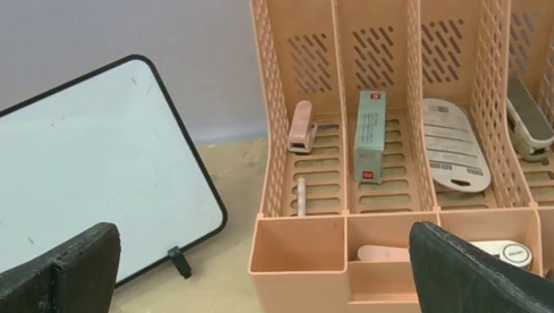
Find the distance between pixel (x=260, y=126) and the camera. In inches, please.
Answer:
28.2 inches.
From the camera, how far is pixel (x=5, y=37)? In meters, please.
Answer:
0.627 meters.
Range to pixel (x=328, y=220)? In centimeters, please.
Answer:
44.5 centimeters.
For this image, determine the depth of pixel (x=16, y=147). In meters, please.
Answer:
0.478 meters.
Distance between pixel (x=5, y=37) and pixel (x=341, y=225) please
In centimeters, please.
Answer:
49.2 centimeters.
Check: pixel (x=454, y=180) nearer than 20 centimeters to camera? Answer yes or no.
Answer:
No.
